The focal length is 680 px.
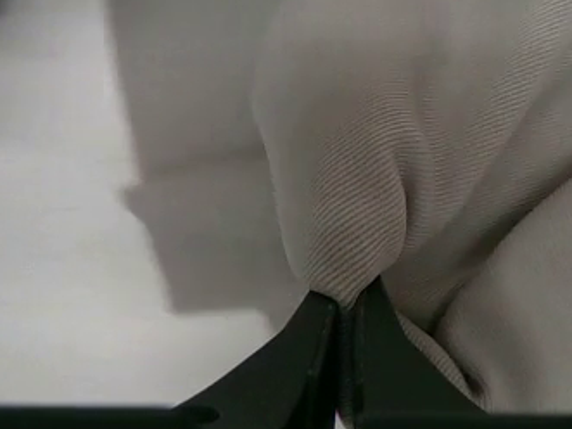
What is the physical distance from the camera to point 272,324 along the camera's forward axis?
268 mm

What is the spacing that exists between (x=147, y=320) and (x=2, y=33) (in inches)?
4.53

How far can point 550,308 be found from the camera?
0.18m

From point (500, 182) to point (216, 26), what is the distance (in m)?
0.10

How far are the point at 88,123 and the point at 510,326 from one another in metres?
0.16

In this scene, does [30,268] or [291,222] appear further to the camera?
[30,268]

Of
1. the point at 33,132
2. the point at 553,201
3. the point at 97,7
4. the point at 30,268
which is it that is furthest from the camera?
the point at 30,268

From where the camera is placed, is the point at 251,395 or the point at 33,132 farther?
the point at 33,132

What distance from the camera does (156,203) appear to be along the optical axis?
0.819 ft

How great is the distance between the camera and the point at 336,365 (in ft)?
0.31

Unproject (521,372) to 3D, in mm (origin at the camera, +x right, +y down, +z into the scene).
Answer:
(64, 44, 179)

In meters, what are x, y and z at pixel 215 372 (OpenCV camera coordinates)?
(-0.028, 0.064, 0.282)

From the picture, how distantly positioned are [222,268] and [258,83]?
0.08 meters

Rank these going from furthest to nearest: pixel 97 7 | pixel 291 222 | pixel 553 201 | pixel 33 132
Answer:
pixel 33 132 > pixel 97 7 > pixel 553 201 > pixel 291 222

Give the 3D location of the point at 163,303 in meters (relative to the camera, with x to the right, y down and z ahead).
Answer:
(-0.046, 0.034, 0.270)

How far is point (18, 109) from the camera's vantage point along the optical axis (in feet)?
0.81

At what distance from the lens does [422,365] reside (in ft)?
0.30

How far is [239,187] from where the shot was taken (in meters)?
0.24

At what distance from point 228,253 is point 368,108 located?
10.2 cm

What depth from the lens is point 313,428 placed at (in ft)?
0.24

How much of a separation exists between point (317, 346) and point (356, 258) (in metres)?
0.04

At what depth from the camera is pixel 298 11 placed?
20.1cm
